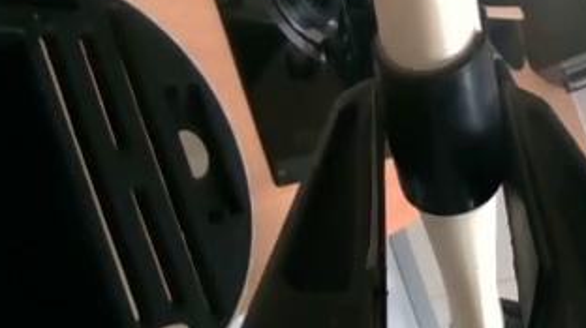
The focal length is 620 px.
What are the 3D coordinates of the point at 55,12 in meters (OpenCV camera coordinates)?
(-0.072, -0.047, 0.200)

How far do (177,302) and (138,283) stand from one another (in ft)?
0.050

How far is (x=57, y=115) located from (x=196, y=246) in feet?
0.204

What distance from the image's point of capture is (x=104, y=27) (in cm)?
21.3

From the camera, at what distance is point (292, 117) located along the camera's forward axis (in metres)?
0.615

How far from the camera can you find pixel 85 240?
0.606 ft

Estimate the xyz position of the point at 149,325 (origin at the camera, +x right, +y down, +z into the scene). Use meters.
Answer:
(-0.041, 0.047, 0.191)

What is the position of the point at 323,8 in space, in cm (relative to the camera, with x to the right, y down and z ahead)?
(3.8, -18.3, 71.1)

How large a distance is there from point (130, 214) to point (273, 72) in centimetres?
42.6

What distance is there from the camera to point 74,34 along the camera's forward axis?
0.664ft

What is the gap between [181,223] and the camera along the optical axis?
215 millimetres

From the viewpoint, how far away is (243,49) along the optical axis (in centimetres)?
58.3

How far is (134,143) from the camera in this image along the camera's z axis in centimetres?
20.8

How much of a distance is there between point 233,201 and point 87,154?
0.062m

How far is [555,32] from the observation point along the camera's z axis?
1644 millimetres

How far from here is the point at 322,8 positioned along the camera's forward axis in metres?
0.706
